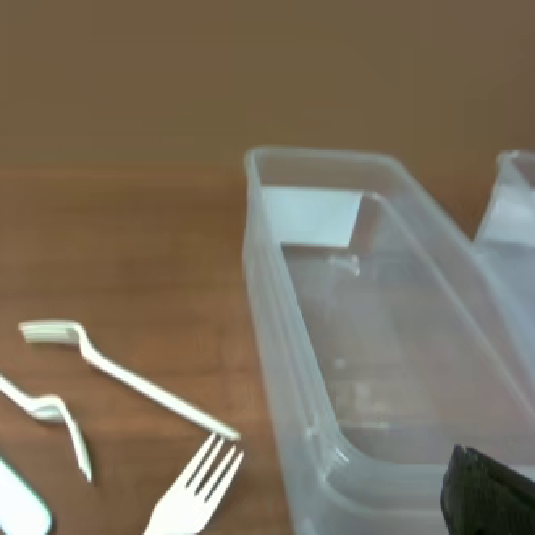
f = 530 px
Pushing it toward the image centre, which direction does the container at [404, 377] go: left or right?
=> left
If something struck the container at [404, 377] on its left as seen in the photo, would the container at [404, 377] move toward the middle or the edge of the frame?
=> the edge
